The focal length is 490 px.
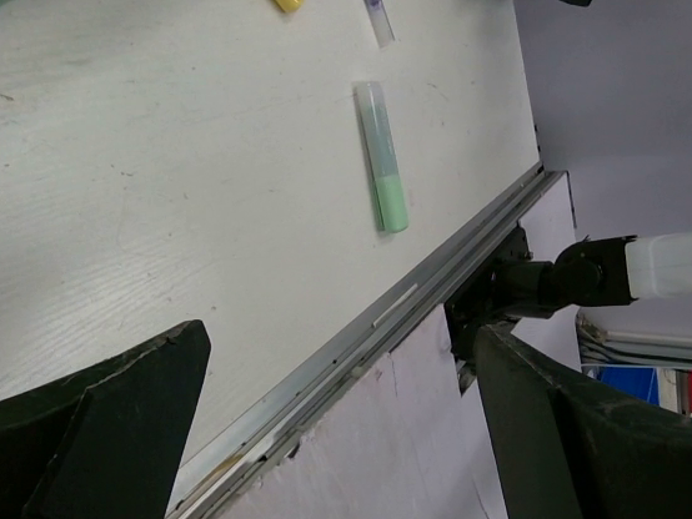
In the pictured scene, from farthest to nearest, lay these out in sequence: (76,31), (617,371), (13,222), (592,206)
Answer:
(617,371) > (592,206) > (76,31) > (13,222)

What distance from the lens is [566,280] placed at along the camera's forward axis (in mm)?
462

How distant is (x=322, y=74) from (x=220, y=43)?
0.086 metres

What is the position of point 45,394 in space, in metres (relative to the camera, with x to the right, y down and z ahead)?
(-0.055, 0.025, 0.089)

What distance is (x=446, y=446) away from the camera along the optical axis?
48.6 cm

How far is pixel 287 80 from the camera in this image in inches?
13.08

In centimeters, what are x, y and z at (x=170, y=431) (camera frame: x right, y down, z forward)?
(-4.4, 4.3, 12.3)

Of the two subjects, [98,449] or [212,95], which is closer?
[98,449]

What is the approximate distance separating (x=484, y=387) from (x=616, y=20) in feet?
2.140

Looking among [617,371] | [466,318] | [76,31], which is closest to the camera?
[76,31]

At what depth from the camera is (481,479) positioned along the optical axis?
551mm

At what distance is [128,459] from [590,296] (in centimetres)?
44.6

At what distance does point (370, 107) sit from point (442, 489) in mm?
371

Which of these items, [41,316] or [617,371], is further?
[617,371]

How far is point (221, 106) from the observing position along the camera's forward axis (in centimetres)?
29.4

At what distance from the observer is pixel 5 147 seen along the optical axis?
0.698 ft

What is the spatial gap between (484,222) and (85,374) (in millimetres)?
501

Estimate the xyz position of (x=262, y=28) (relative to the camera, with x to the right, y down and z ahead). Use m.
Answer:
(-0.053, -0.147, 0.317)

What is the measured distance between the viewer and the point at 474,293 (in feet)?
1.675

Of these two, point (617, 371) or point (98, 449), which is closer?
point (98, 449)

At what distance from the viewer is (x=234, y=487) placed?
11.76 inches

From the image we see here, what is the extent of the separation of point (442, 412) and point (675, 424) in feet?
1.406

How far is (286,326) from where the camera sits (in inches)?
12.97
